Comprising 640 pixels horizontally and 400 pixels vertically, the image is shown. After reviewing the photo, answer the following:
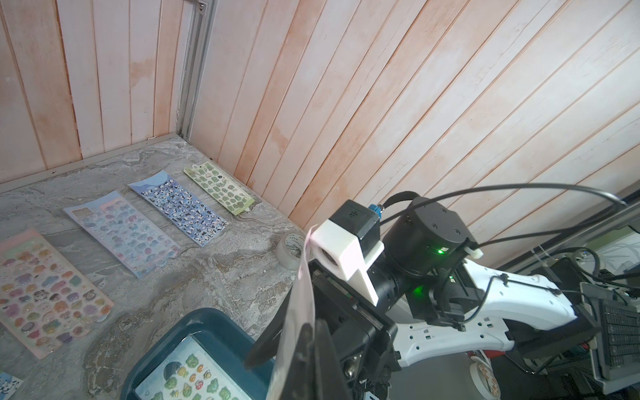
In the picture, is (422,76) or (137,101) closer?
(422,76)

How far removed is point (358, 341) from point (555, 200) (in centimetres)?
65.2

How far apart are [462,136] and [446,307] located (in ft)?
1.418

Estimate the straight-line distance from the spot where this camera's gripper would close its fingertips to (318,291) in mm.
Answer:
111

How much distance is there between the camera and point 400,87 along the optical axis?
0.528m

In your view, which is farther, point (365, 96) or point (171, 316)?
point (365, 96)

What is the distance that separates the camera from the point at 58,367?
0.308m

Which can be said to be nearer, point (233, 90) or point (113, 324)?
point (113, 324)

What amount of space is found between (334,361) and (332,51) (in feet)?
1.989

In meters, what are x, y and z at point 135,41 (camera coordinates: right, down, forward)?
(-0.386, -0.331, 0.484)

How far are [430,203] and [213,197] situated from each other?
0.556 meters

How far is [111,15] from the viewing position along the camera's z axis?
16.69 inches

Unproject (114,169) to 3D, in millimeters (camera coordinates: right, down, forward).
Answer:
(-472, -79, 530)

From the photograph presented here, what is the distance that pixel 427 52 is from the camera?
19.04 inches

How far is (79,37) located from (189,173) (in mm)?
311

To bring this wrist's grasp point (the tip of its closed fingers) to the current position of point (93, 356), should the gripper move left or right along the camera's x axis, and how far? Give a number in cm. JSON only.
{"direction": "left", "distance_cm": 32.8}

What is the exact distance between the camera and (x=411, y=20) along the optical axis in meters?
0.468

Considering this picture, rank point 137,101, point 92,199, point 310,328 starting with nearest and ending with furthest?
1. point 310,328
2. point 92,199
3. point 137,101

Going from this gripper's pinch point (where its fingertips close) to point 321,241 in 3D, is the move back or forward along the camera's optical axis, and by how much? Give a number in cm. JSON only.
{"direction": "forward", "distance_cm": 6.7}

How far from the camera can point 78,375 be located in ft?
1.027

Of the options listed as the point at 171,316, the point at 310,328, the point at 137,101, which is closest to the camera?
the point at 310,328

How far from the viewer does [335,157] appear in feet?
2.132

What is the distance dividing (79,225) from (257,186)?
439 mm

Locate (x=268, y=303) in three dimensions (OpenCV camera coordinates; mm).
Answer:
(-106, 214, 518)

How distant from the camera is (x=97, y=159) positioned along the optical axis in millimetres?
522

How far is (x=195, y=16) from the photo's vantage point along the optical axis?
55.5 cm

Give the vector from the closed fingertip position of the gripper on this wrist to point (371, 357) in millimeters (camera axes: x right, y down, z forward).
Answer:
(45, 63, 82)
